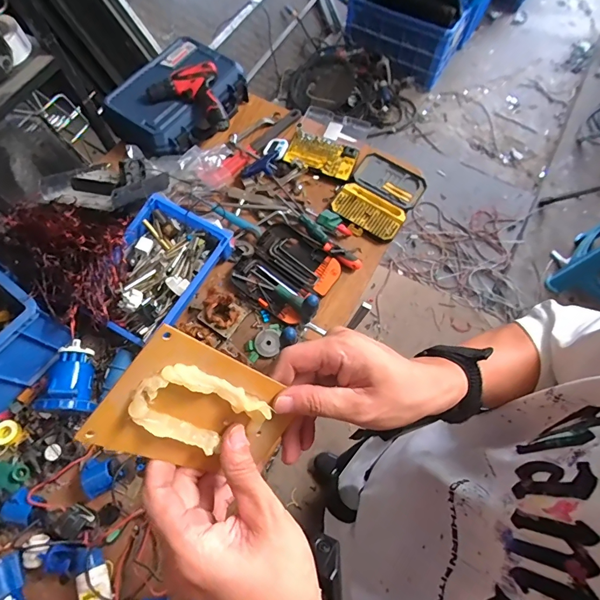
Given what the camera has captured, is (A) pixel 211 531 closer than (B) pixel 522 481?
Yes

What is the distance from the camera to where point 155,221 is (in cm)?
90.6

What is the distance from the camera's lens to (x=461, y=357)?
31.4 centimetres

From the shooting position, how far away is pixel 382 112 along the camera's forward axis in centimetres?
227.3

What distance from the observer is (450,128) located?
2.39m

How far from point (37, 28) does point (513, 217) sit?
7.055 ft

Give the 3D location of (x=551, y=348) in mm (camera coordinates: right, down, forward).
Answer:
(235, 46, 359)

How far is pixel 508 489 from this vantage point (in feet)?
0.87

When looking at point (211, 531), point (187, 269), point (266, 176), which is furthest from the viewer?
point (266, 176)

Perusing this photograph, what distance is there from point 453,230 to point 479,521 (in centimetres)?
191.2

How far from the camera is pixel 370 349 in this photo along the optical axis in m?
0.26

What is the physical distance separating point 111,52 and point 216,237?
1.42m

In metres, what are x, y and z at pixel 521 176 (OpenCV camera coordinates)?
(1.323, -0.740, 2.299)

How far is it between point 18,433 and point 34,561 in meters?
0.24

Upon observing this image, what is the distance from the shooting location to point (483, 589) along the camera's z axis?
0.26m

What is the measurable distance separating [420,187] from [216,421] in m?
0.96

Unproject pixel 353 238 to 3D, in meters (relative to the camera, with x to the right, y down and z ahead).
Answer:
(0.139, -0.160, 1.004)

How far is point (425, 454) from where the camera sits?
0.40 metres

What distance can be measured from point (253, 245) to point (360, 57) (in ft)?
5.99

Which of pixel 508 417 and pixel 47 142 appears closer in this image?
pixel 508 417

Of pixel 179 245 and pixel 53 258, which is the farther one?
pixel 179 245

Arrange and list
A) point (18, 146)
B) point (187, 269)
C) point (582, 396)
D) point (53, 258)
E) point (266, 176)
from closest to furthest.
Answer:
point (582, 396)
point (53, 258)
point (187, 269)
point (266, 176)
point (18, 146)

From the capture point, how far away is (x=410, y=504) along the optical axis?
0.38 m
